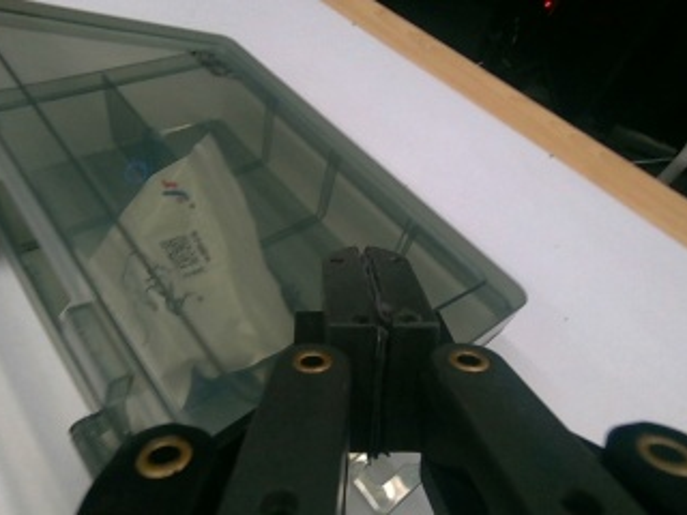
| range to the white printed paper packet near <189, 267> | 155 mm |
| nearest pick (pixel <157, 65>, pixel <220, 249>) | pixel <220, 249> |
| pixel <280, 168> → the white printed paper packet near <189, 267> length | 106 mm |
